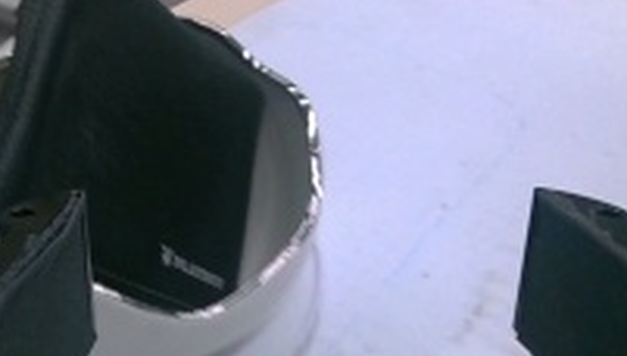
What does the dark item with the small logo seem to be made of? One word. Leather
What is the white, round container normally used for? Holding things
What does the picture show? A dark wallet-like item sits inside a white, dark-rimmed container on a pale surface, with dark gripper fingers at both edges.
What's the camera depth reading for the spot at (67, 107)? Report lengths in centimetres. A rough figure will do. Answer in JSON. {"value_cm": 19}
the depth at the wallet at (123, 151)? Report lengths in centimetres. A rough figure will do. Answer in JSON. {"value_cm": 20}
